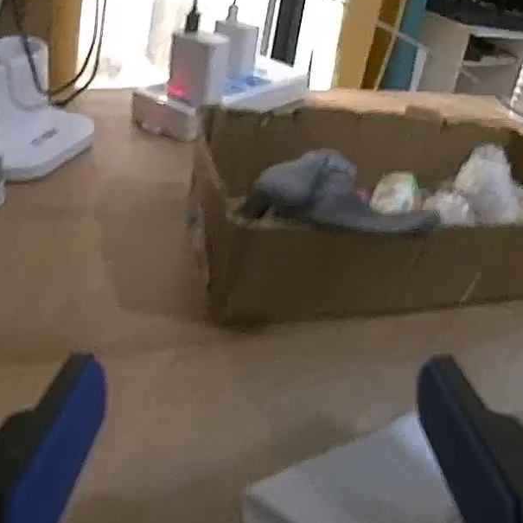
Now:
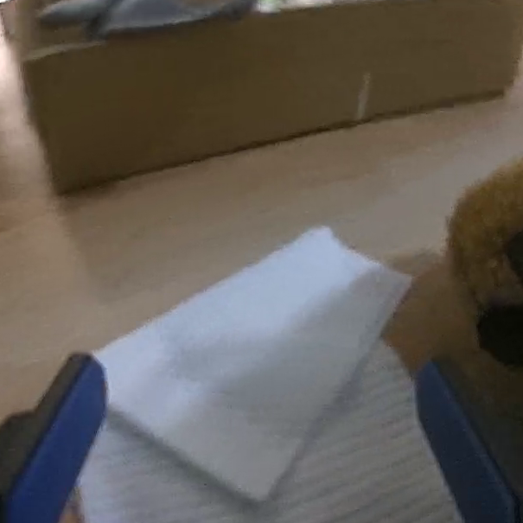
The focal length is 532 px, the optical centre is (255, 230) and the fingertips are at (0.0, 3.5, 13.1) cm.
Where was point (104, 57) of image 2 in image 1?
[305, 239]
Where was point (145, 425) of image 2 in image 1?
out of view
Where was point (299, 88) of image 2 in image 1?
[430, 279]
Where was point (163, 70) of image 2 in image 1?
[344, 256]
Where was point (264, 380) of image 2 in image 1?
[391, 511]
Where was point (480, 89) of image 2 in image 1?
out of view
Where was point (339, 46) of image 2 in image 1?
[469, 253]
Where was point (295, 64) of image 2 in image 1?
[434, 262]
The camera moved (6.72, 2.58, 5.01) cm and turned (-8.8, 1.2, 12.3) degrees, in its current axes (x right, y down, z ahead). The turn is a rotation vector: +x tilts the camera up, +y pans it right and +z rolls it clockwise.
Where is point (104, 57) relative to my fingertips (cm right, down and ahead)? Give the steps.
Same point in image 1: (305, 239)
Lens distortion: large, but it mostly cancels out here
With the camera's turn undone = (305, 239) rotated by (8.8, -1.2, -12.3) degrees = (286, 148)
Disparity in x = 286 − 104 = 182 px
Pixels from centre = 286 − 255 = 31 px
Depth = (focal length × move right − pixels from centre × move ahead) / disparity = (532 × 6.72 − 31 × 5.01) / 182 = (3575.04 − 155.31) / 182 = 3419.73 / 182 = 18.8 cm
Right of the camera ≈ -5.7 cm
Down from the camera ≈ -6.5 cm
Offset = (right, down, depth) − fingertips = (-5.7, -6.5, 18.8) − (0.0, 3.5, 13.1) = (-5.7, -10.0, 5.7) cm
Would the fingertips close on that exact spot? no
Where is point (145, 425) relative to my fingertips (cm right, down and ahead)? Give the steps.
Same point in image 1: out of view, so can't triangulate
Estimated depth ≈ 13.5 cm
Right of the camera ≈ -3.0 cm
Down from the camera ≈ 5.3 cm
Offset = (right, down, depth) − fingertips = (-3.0, 5.3, 13.5) − (0.0, 3.5, 13.1) = (-3.0, 1.8, 0.4) cm
Would the fingertips close on that exact spot? no
